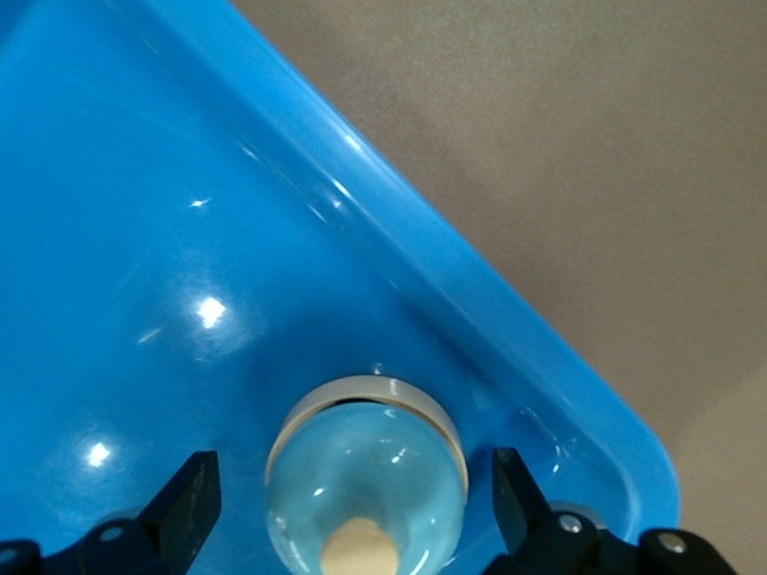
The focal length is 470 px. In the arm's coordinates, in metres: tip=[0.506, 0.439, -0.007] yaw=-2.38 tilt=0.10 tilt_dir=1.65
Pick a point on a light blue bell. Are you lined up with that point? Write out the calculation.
Light blue bell: at (366, 484)
Going straight down, the gripper lands at: (355, 458)
Error right in the image: about 0.008 m
Error up in the image: about 0.016 m, ignoring height (the point only appears below the landing spot because of the viewpoint)
Image right, in the arm's axes = (cos(yaw), sin(yaw)) = (cos(-2.38), sin(-2.38)) = (-0.724, -0.690)
Image up, in the arm's axes = (-sin(yaw), cos(yaw)) = (0.690, -0.724)
Move = error right * image right + error up * image up = 0.008 * (-0.724, -0.690) + 0.016 * (0.690, -0.724) = (0.005, -0.017) m
Goal = tip + move = (0.506, 0.439) + (0.005, -0.017) = (0.511, 0.422) m
Distance to move = sqrt(0.005^2 + (-0.017)^2) = 0.018 m
Lined up (within 0.02 m)? 0.018 < 0.02, so yes
